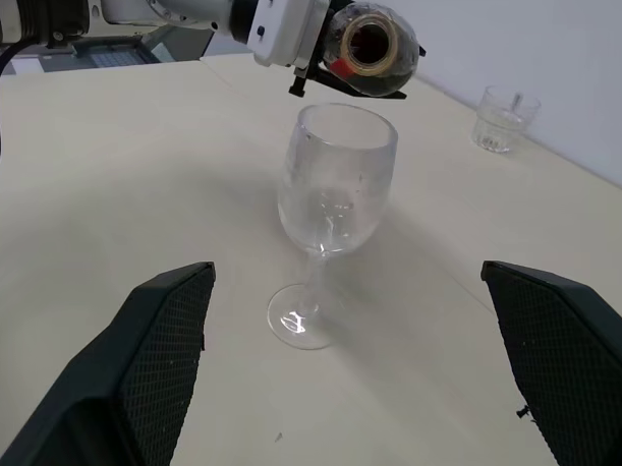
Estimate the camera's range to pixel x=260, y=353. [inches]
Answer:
It's roughly 12 in from the lens.
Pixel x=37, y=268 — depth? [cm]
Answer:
It's about 34 cm away.
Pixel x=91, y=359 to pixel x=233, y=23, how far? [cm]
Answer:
That's roughly 27 cm.
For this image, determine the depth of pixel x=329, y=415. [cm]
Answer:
Looks like 28 cm.
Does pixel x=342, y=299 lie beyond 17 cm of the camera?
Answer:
yes
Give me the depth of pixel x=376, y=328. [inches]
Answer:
It's about 14 in away.
